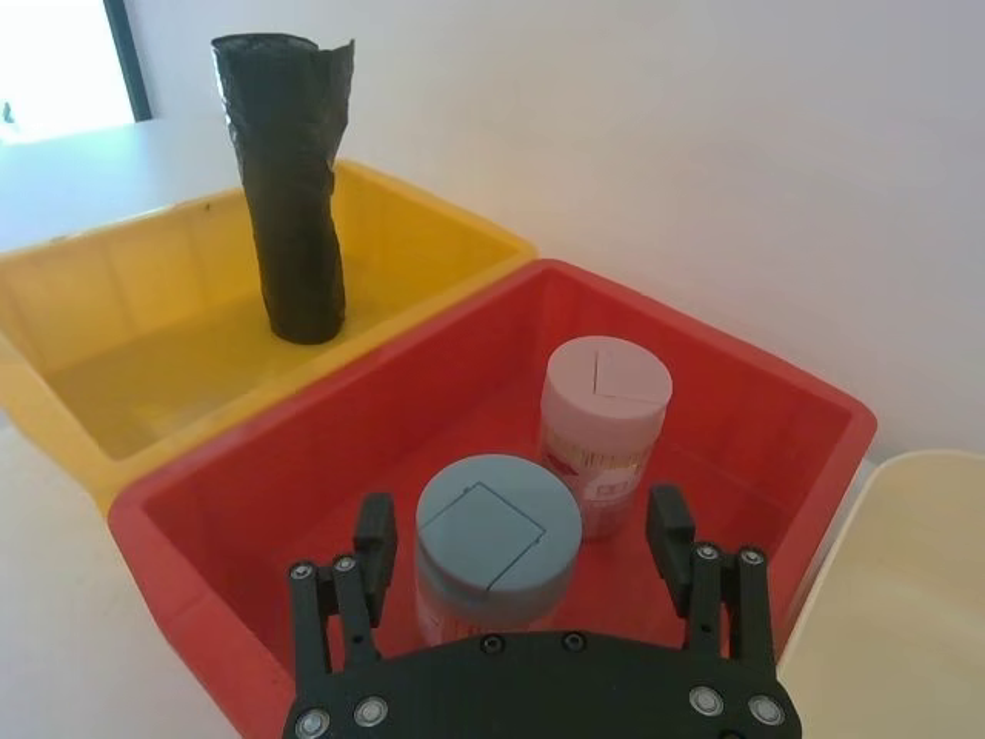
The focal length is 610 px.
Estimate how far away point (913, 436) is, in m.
0.32
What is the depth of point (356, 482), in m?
0.27
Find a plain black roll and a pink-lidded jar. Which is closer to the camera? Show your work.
Plain black roll: pixel (300, 185), depth ≈ 29.7 cm
Pink-lidded jar: pixel (604, 417), depth ≈ 21.8 cm
Comparison: 21.8 < 29.7
Closer to the camera: pink-lidded jar
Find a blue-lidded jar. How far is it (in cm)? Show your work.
Position in the image: (496, 545)
Endpoints: (417, 541), (580, 541)
Apparent span = 580 − 417 = 163 px
Physical span ≈ 4.6 cm
Distance = focal length × physical span / apparent span = 610 × 4.6 / 163 = 17.2 cm
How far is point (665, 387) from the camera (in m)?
0.23
